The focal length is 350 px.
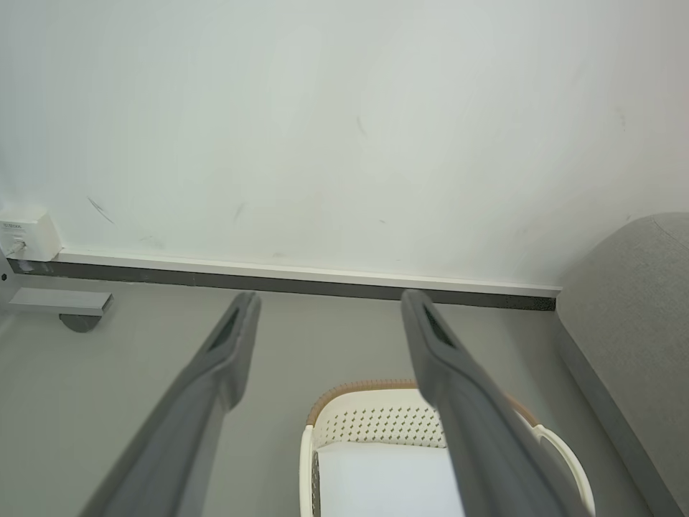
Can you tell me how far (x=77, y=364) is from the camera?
1.840ft

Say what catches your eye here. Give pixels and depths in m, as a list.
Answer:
- pale cloth (385, 477): 0.447 m

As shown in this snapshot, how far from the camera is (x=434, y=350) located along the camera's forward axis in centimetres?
8.3

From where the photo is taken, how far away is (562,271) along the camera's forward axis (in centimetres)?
79.4

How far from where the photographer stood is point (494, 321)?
2.635 ft

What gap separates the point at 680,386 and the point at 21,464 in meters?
0.89

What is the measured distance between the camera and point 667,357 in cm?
46.3

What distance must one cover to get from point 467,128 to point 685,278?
37.0 centimetres

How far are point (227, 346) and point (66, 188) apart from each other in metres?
0.73

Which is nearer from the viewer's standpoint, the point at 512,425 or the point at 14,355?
the point at 512,425

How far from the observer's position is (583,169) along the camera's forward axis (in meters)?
0.65

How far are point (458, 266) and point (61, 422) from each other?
771 mm

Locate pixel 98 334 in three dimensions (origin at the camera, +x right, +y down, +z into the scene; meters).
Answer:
(-0.460, 0.143, 0.613)

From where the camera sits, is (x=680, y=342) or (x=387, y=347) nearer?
(x=680, y=342)

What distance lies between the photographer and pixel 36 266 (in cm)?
68.1

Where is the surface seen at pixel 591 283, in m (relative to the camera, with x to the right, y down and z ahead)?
(0.418, 0.042, 0.608)

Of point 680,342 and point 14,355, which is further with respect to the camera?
point 14,355

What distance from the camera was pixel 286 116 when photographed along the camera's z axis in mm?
569
